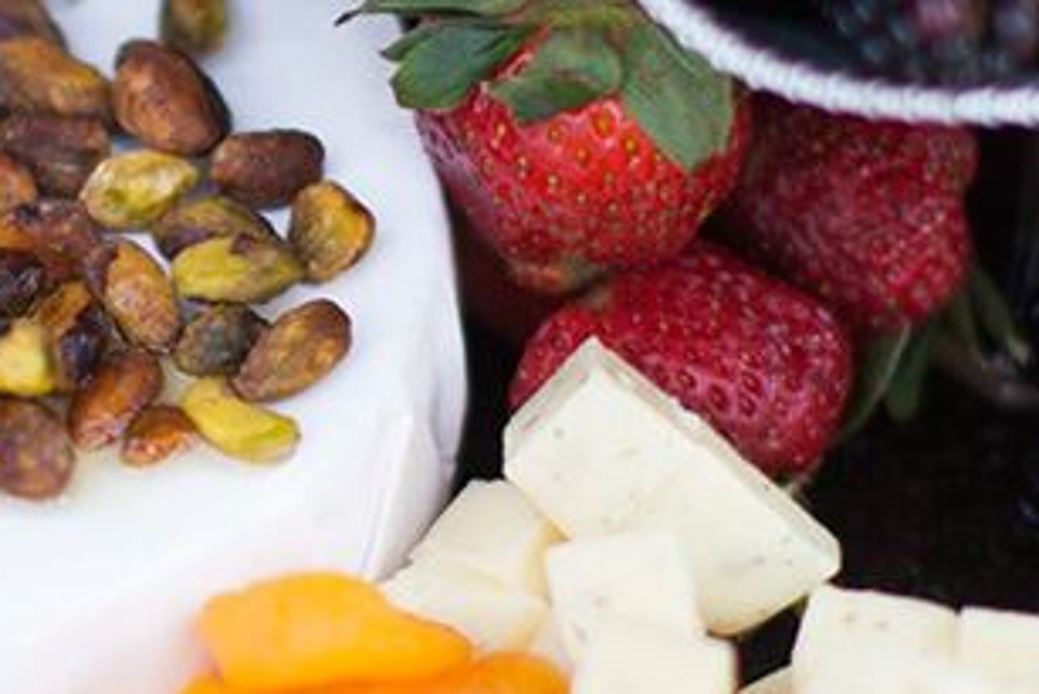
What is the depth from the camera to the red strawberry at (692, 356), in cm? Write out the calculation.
Opposite edges: (535, 328), (845, 420)
True size across the line of sight ~ 3.4 cm
Size in pixels = sqrt((845 - 535)**2 + (420 - 328)**2) = 323 px
Focal length ~ 5490 px
Depth = focal length * true size / size in pixels = 5490 * 3.4 / 323 = 57.8 cm
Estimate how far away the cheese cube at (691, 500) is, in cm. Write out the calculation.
Opposite edges: (536, 391), (791, 610)
True size across the line of sight ~ 3.4 cm
Size in pixels = sqrt((791 - 536)**2 + (610 - 391)**2) = 336 px
Depth = focal length * true size / size in pixels = 5490 * 3.4 / 336 = 55.6 cm
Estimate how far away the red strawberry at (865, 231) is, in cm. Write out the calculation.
Opposite edges: (722, 217), (969, 217)
True size across the line of sight ~ 2.6 cm
Size in pixels = 969 - 722 = 247 px
Depth = focal length * true size / size in pixels = 5490 * 2.6 / 247 = 57.8 cm
